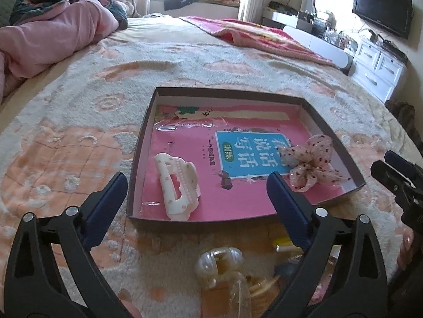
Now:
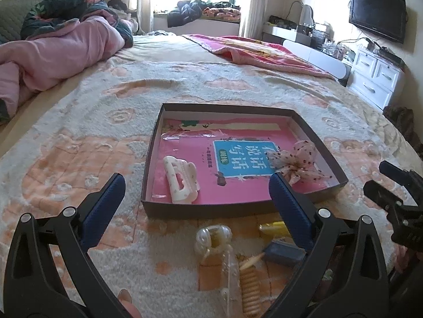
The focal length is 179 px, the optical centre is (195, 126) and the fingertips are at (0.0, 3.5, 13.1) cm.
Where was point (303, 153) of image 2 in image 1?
[319, 149]
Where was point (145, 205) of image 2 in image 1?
[134, 220]
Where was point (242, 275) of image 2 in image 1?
[252, 302]
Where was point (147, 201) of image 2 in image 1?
[135, 216]
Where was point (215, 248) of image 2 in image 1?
[222, 275]
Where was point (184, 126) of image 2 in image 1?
[181, 114]
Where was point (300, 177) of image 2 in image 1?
[317, 179]
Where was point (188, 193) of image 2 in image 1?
[187, 205]
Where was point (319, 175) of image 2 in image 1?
[337, 177]
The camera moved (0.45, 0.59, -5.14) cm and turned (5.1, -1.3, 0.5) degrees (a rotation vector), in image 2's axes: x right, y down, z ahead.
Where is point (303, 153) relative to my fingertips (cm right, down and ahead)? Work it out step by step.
Same point in image 1: (319, 149)
Lens distortion: too large to triangulate
Depth: about 25.0 cm
Right of the camera: about 17.5 cm
Down from the camera: about 4.3 cm
From the fingertips = (right, down, depth) - fingertips = (17.5, 4.3, 25.0) - (0.0, 3.5, 13.1) = (17.5, 0.8, 11.9) cm
Is that point where the fingertips would close? no
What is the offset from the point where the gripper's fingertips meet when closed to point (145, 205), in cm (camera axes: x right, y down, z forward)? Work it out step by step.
Same point in image 1: (134, 220)
Lens distortion: too large to triangulate
Depth: about 17.3 cm
Right of the camera: about -5.4 cm
Down from the camera: about 8.4 cm
From the fingertips = (right, down, depth) - fingertips = (-5.4, 8.4, 17.3) - (0.0, 3.5, 13.1) = (-5.4, 4.9, 4.2) cm
Is that point where the fingertips would close? no
